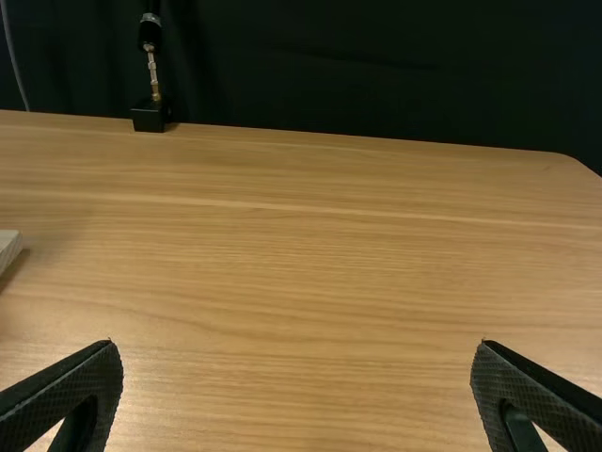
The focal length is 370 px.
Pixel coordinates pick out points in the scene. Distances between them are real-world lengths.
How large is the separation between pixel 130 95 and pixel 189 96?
11.5 cm

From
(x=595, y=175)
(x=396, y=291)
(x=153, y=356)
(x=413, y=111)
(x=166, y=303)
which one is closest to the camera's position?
(x=153, y=356)

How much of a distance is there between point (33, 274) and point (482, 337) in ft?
1.23

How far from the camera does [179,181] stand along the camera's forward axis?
44.8 cm

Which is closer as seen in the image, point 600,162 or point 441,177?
point 441,177

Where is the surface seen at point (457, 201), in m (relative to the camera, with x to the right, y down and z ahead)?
(0.205, -0.034, 0.459)

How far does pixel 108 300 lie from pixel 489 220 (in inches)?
16.06

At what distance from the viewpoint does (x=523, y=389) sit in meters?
0.07

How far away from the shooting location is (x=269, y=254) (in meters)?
0.35

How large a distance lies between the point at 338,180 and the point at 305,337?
0.25 m

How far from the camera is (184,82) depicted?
0.68 meters

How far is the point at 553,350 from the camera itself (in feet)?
0.93

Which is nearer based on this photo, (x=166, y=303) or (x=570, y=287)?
(x=166, y=303)

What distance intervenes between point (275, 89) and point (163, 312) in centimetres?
51.4

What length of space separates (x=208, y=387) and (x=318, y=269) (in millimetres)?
144

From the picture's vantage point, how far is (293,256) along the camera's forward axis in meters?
0.35

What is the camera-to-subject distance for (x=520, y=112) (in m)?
0.67

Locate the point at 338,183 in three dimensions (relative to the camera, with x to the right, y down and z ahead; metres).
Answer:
(0.056, -0.058, 0.474)

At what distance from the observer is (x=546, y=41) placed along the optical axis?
1.998 feet

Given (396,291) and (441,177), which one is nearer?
(396,291)

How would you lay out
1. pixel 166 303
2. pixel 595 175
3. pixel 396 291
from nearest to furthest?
pixel 166 303, pixel 396 291, pixel 595 175

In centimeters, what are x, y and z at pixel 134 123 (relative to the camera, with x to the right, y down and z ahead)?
(-24.5, -15.9, 55.6)

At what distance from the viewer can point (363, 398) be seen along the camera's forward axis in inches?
9.48
